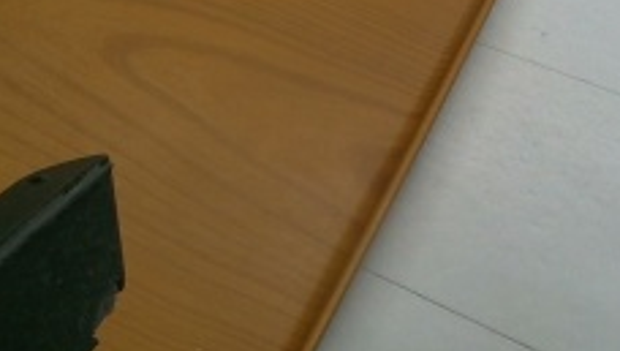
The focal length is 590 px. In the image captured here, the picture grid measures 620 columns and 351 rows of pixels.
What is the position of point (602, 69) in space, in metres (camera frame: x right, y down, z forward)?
(0.107, -0.039, 0.206)

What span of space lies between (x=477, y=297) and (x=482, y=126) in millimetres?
59

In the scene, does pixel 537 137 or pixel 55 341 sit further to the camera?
pixel 537 137

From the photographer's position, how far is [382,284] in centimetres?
18.0

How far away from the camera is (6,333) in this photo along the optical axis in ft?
0.218

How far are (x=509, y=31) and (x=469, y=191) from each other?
69mm

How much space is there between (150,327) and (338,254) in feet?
0.190

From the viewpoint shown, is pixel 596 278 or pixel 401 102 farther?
pixel 401 102

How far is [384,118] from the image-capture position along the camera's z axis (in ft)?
0.658

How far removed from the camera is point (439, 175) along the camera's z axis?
7.60 inches

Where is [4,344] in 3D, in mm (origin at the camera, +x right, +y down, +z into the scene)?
(-32, 18, 66)

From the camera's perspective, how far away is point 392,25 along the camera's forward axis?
21.6 cm

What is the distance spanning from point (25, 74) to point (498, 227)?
0.564 ft

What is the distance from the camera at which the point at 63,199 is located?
7.7 cm

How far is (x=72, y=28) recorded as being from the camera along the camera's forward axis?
8.82 inches

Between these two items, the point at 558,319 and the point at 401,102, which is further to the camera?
the point at 401,102

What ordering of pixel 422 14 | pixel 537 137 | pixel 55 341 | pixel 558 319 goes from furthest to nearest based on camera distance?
pixel 422 14 > pixel 537 137 > pixel 558 319 > pixel 55 341

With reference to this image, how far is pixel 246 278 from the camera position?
18.1cm

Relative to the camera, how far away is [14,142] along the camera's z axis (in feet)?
0.673

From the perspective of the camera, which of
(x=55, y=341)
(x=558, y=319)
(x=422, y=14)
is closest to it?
(x=55, y=341)

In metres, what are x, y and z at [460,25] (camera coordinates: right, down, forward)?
(0.056, -0.056, 0.214)

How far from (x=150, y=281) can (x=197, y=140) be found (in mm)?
48

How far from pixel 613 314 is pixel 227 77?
0.482 ft
